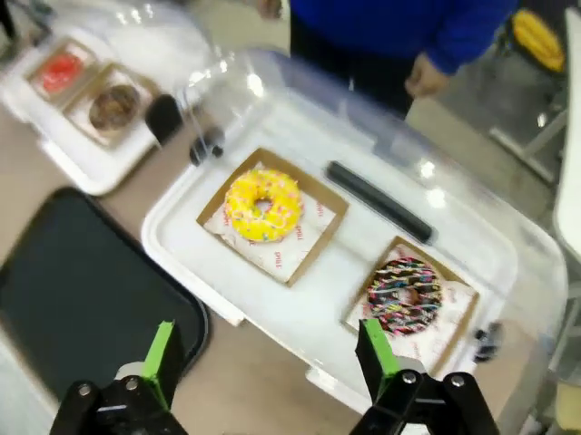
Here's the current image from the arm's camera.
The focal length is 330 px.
<question>Tell me the distance from the viewpoint to pixel (x=267, y=402). In m, please. Return JSON.</question>
<answer>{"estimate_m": 0.354}</answer>
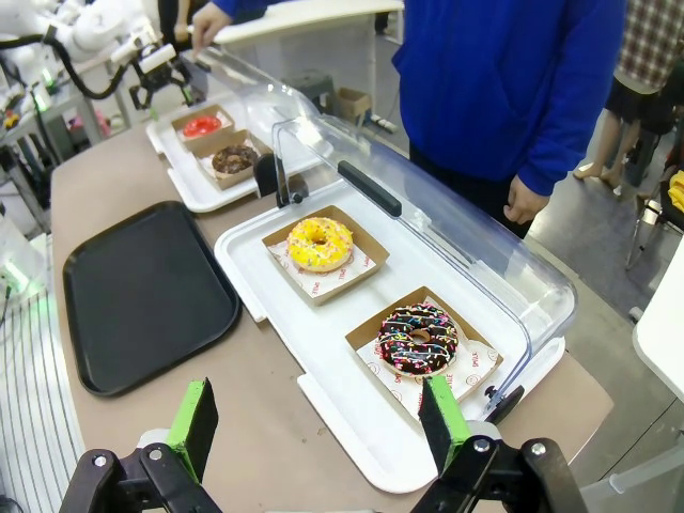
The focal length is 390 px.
<question>Tell me the distance from the viewpoint to pixel (x=48, y=417). In m, please. Return JSON.</question>
<answer>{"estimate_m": 0.524}</answer>
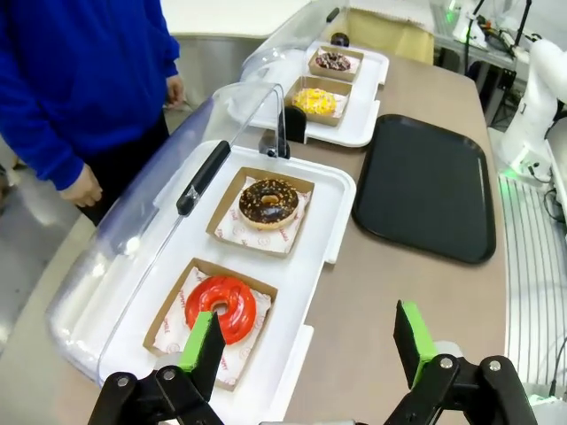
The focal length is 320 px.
<question>Tell me the distance from the viewpoint to pixel (x=551, y=259). In m, please. Return JSON.</question>
<answer>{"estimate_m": 0.608}</answer>
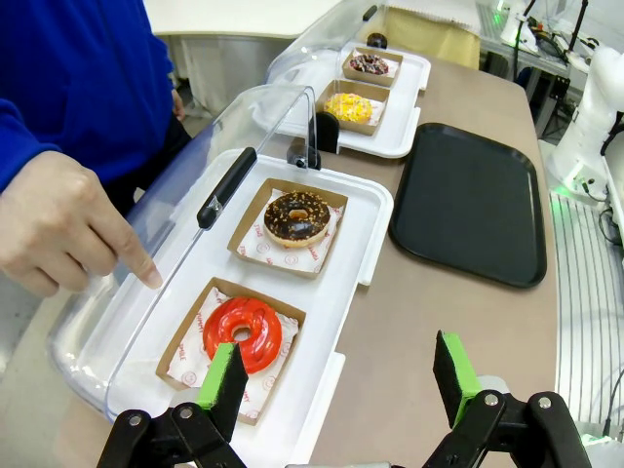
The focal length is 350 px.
<question>Tell me the distance from the viewpoint to pixel (x=466, y=86). In m, please. Return JSON.</question>
<answer>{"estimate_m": 0.809}</answer>
